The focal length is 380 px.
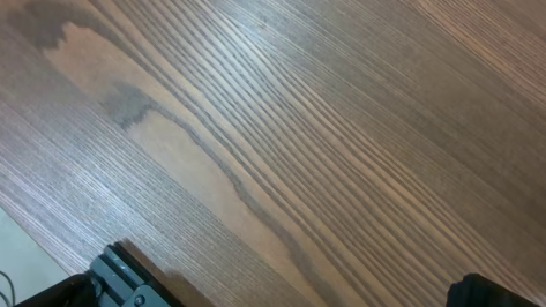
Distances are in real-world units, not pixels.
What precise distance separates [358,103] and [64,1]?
31.7 cm

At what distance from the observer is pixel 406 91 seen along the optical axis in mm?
345

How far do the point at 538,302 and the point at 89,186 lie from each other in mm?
429

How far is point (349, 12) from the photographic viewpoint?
1.168 ft

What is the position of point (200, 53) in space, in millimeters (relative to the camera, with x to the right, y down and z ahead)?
(-71, -97, 369)

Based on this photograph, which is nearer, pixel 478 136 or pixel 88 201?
pixel 478 136

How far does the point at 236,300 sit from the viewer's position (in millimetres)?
347

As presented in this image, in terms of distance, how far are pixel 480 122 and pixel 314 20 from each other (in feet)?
0.59

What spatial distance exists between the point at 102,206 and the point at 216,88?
16.1 cm

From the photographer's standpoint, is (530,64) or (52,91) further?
(52,91)

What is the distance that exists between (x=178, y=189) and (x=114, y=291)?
108 millimetres

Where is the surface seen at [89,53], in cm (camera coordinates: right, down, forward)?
(-18.5, -10.1, 38.3)

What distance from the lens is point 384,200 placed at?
339 millimetres

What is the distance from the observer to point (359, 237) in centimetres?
33.9

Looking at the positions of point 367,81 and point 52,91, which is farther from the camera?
point 52,91

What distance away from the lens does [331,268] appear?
340 millimetres

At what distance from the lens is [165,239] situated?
1.175 feet

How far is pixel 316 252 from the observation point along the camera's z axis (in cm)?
34.2

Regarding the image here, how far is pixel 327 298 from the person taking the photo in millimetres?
338

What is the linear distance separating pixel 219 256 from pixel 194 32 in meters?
0.22

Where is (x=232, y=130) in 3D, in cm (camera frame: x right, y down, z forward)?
(-3.8, -2.1, 35.9)
